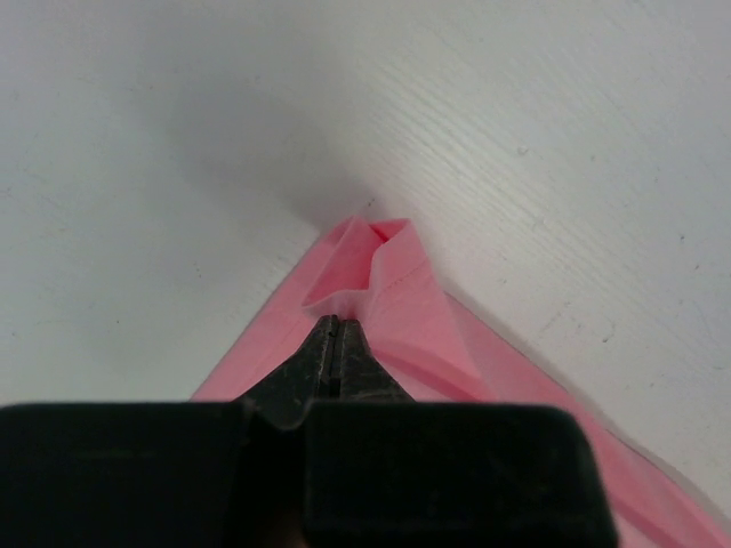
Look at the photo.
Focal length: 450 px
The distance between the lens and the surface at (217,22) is 16.9 centimetres.
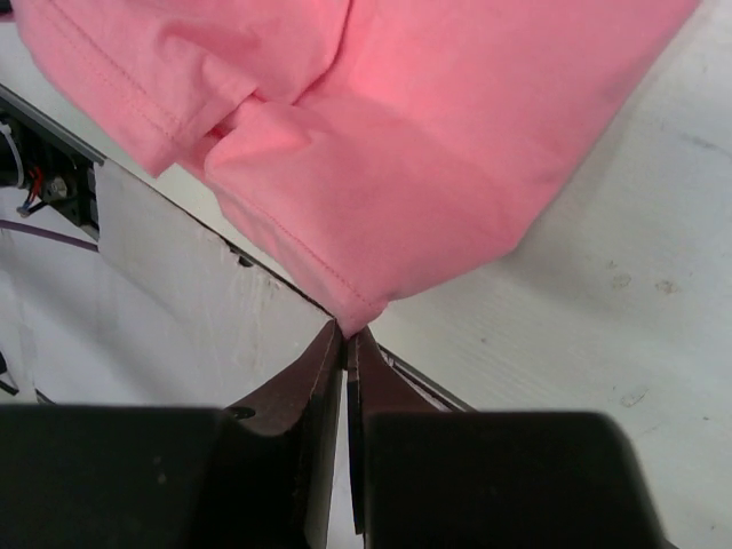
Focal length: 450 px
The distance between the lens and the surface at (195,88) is 15.9 centimetres.
